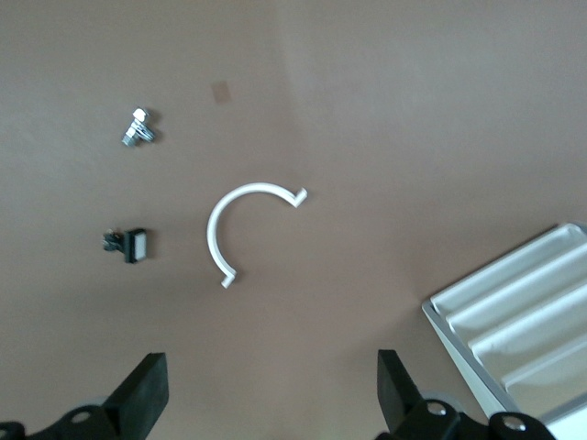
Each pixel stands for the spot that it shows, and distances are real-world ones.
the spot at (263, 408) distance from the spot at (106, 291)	33.9 cm.
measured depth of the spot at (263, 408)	63.5 cm.
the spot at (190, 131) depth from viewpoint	53.2 cm.
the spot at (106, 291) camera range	58.2 cm.
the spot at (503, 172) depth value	55.6 cm.
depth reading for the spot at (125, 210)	55.5 cm.
